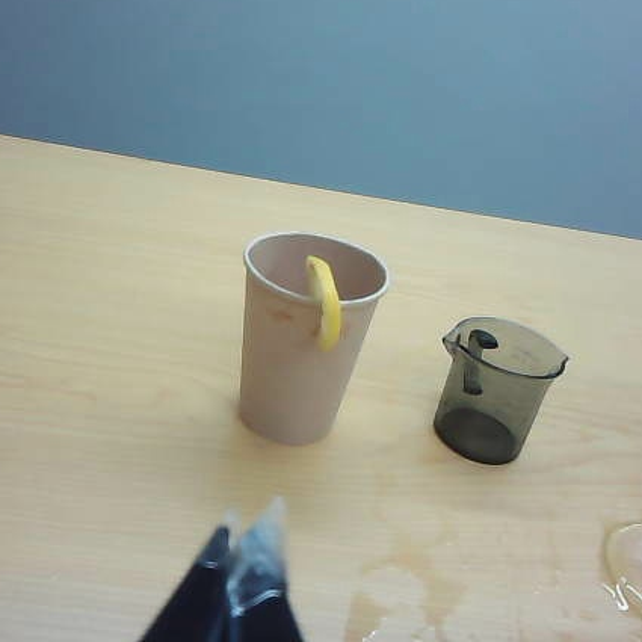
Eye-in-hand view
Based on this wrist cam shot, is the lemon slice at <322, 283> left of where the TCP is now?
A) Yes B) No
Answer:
B
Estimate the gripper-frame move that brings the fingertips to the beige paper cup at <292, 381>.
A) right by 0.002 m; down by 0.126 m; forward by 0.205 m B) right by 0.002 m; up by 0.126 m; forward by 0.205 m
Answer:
A
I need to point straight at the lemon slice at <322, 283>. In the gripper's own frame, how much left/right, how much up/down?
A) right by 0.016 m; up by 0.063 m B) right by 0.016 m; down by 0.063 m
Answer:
B
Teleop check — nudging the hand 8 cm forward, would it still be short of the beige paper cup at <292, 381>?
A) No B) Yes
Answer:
B
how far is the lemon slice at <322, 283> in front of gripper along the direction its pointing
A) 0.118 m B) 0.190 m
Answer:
B
